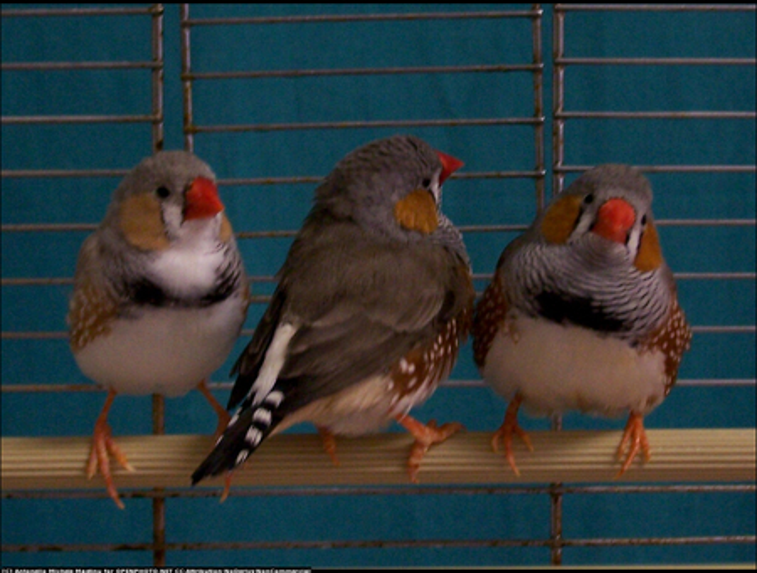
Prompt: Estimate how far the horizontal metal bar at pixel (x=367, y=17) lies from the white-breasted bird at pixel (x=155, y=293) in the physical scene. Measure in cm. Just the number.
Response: 11.5

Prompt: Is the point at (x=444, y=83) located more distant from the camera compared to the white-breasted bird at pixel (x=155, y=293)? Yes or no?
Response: yes

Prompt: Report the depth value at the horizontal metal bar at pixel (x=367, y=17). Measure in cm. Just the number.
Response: 38.3

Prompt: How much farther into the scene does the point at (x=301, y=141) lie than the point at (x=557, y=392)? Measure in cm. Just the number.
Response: 10.0

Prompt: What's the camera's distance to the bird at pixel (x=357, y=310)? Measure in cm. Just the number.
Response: 31.9

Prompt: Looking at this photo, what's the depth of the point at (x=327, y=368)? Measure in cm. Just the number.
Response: 30.9

